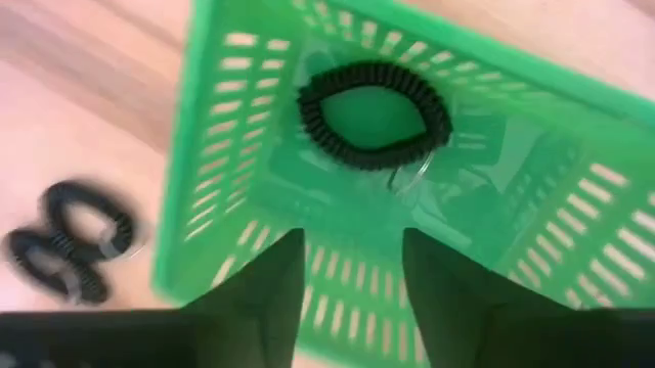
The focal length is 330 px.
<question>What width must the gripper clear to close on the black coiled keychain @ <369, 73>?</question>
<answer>52 mm</answer>
